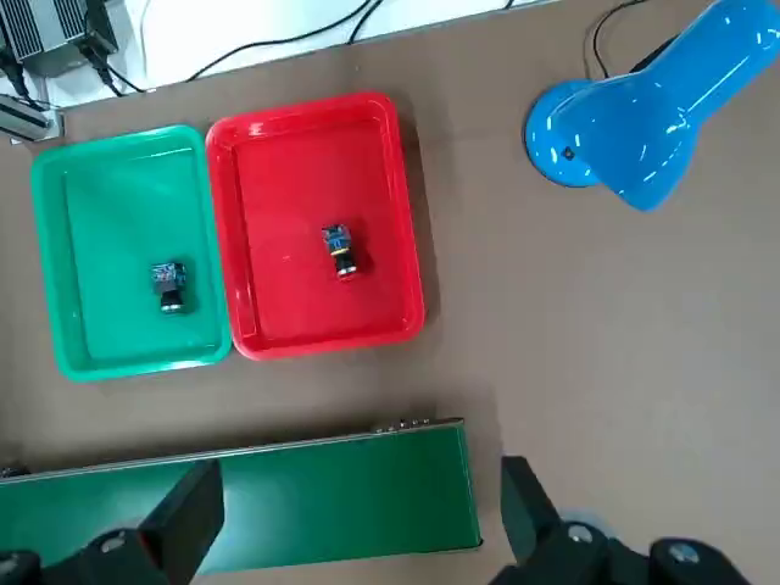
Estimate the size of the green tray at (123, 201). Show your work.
True span: about 32.7 cm
Edge pixels: (113, 138), (145, 371)
Apparent span = sqrt((145 - 113)^2 + (371 - 138)^2) = 235 px
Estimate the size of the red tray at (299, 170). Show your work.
True span: about 32.7 cm
Edge pixels: (298, 105), (332, 349)
Apparent span = sqrt((332 - 298)^2 + (349 - 105)^2) = 246 px
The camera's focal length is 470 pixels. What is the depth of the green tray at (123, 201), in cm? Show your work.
Depth = focal length * true span / apparent span = 470 * 32.7 / 235 = 65.4 cm
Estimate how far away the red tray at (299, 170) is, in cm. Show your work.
Depth = focal length * true span / apparent span = 470 * 32.7 / 246 = 62.5 cm
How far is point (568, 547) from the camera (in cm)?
9.1
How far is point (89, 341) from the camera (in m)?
0.689
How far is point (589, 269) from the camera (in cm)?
62.5
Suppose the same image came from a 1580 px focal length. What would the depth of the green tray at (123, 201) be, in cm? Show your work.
Depth = focal length * true span / apparent span = 1580 * 32.7 / 235 = 219.9 cm
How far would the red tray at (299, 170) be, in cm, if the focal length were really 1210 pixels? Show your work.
Depth = focal length * true span / apparent span = 1210 * 32.7 / 246 = 160.8 cm
